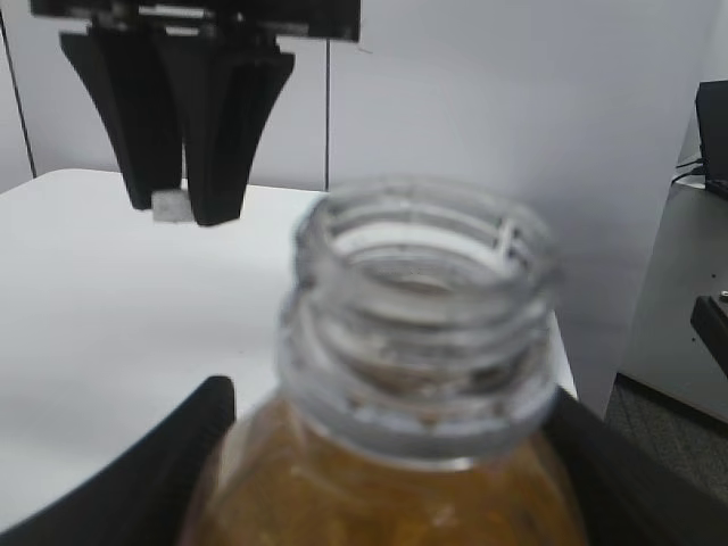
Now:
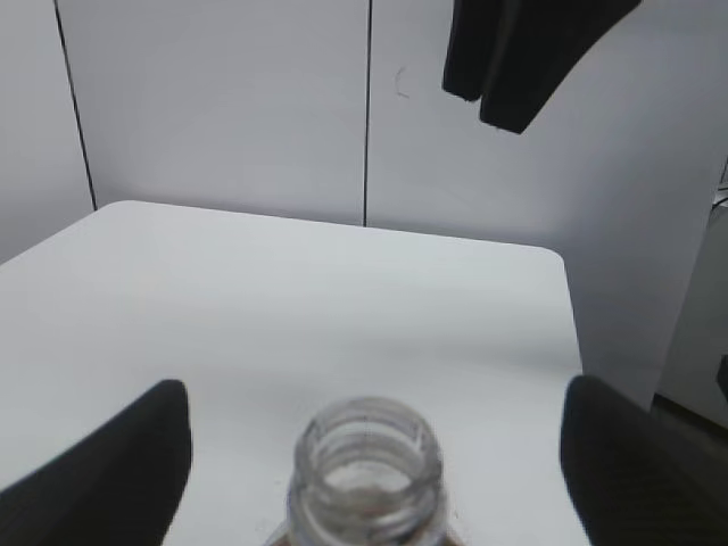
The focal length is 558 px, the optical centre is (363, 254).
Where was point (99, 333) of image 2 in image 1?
[31, 294]
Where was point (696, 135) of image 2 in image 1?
[664, 90]
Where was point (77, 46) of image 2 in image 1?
out of view
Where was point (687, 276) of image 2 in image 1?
[655, 238]
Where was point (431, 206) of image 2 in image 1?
[396, 170]
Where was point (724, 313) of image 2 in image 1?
[684, 288]
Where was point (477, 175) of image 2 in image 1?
[443, 136]
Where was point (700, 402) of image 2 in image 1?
[661, 378]
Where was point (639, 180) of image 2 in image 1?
[607, 138]
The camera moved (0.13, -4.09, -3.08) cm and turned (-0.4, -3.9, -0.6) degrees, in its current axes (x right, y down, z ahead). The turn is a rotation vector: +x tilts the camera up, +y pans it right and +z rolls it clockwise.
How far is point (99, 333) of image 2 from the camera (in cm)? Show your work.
Match in image 1: (31, 294)
Lens distortion: small
Without the rotation = (31, 294) rotated by (0.4, 3.9, 0.6) degrees = (80, 286)
Shift in y = 286 − 333 = -47 px
Pixels from centre = 286 − 254 = 32 px
Depth = (focal length × move down − pixels from centre × move ahead) ÷ shift = (558 × (-4.09) − 32 × (-3.08)) ÷ (-47) = (-2282.22 − (-98.56)) ÷ (-47) = -2183.66 ÷ (-47) = 46.5 cm
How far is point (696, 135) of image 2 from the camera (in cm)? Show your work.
Match in image 1: (664, 90)
Lens distortion: small
Without the rotation = (664, 90) rotated by (0.4, 3.9, 0.6) degrees = (718, 82)
Shift in y = 82 − 135 = -53 px
Pixels from centre = 82 − 254 = -172 px
Depth = (focal length × move down − pixels from centre × move ahead) ÷ shift = (558 × (-4.09) − (-172) × (-3.08)) ÷ (-53) = (-2282.22 − 529.76) ÷ (-53) = -2811.98 ÷ (-53) = 53.1 cm
